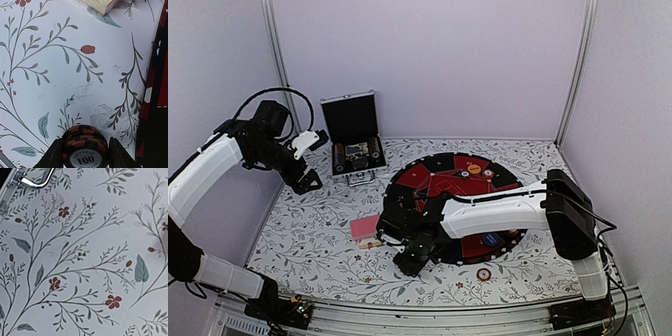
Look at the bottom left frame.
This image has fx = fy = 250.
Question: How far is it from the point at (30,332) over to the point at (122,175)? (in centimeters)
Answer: About 23.5 centimeters.

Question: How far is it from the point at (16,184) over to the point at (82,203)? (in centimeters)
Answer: About 9.0 centimeters.

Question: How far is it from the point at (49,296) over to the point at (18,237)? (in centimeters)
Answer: About 8.7 centimeters.

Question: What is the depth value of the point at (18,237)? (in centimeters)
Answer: About 32.8 centimeters.

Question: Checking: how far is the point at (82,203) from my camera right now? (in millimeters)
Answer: About 312 millimeters.

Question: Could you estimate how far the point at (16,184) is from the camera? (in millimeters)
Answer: About 315 millimeters.

